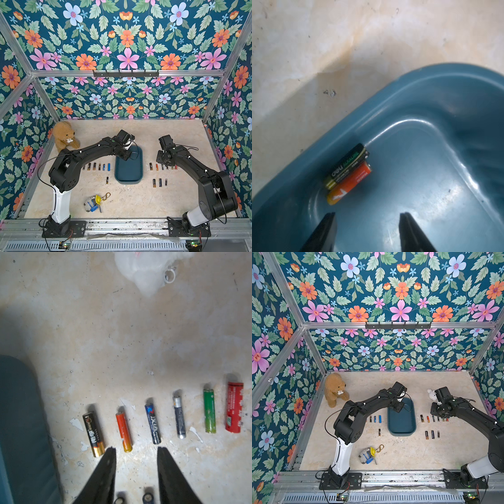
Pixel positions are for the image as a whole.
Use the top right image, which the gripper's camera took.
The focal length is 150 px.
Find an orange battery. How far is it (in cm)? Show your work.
Position in the image: (349, 183)
Edge pixels: (327, 201), (369, 165)
Size in pixels = sqrt((369 - 327)^2 + (201 - 165)^2) = 55 px
True size ≈ 4.3 cm
Distance from the camera = focal length * true size / size in pixels = 150 * 4.3 / 55 = 11.7 cm
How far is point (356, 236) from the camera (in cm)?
12.9
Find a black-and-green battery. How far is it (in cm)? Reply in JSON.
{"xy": [346, 166], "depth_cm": 11.9}
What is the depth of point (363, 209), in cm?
12.9
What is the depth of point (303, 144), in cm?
13.1
